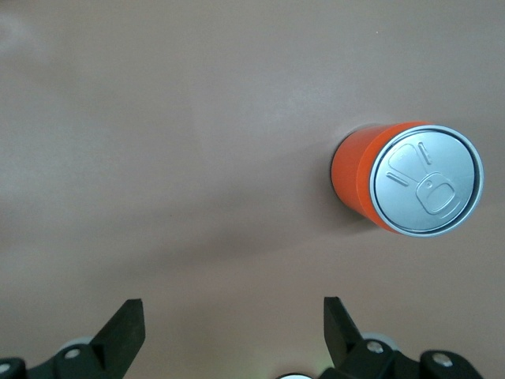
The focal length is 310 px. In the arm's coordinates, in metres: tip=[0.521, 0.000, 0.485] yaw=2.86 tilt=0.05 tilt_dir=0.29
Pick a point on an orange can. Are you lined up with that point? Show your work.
Orange can: pixel (411, 175)
Spot straight below the gripper: (256, 186)
Error right in the picture ≈ 0.233 m
Error up in the picture ≈ 0.038 m
Picture right, in the arm's axes = (cos(yaw), sin(yaw)) = (cos(2.86), sin(2.86)) = (-0.961, 0.278)
Picture up, in the arm's axes = (-sin(yaw), cos(yaw)) = (-0.278, -0.961)
Move = error right × picture right + error up × picture up = 0.233 × (-0.961, 0.278) + 0.038 × (-0.278, -0.961) = (-0.234, 0.028) m
Target = tip + move = (0.521, 0.000) + (-0.234, 0.028) = (0.287, 0.028) m
Length of the move = √((-0.234)² + 0.028²) = 0.236 m
Lined up (within 0.02 m)? 0.236 ≥ 0.02, so no
